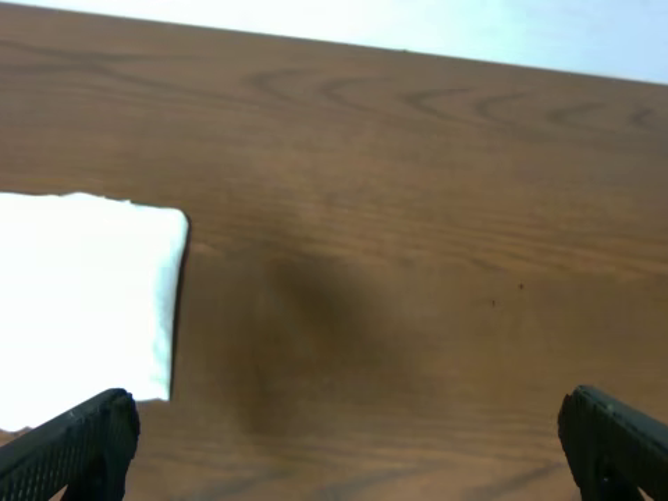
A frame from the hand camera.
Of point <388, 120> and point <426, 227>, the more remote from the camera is point <388, 120>.
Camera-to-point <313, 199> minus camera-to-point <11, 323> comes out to 136 mm.
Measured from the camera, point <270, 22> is 589 mm away.
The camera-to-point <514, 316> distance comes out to 424 mm.
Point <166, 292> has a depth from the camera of 370 mm.
